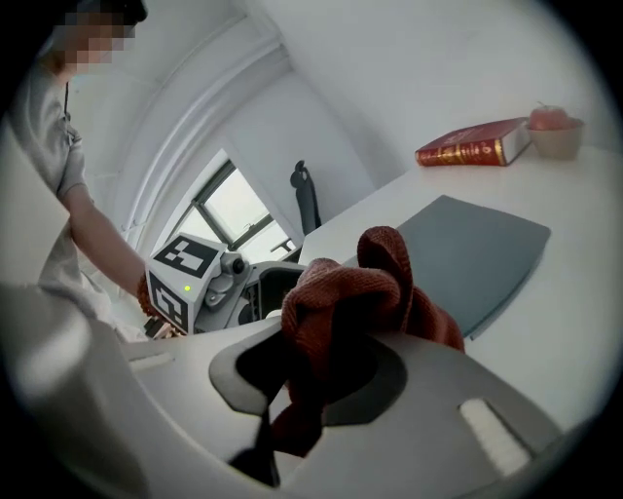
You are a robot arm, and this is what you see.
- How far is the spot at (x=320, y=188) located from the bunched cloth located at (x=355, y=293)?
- ~4.9 feet
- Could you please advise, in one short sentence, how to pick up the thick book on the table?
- Grip it firmly by the spine and keep it closed as you lift it.
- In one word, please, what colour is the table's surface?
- White
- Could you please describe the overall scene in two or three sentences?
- A gripper is holding up a bunched piece of fabric over a white table, which also has a flat mat, a thick hardback book and a small bowl with a round fruit-like item in it. On the left, a person is holding a device covered with black-and-white square markers. A window and pale walls can be seen in the background.
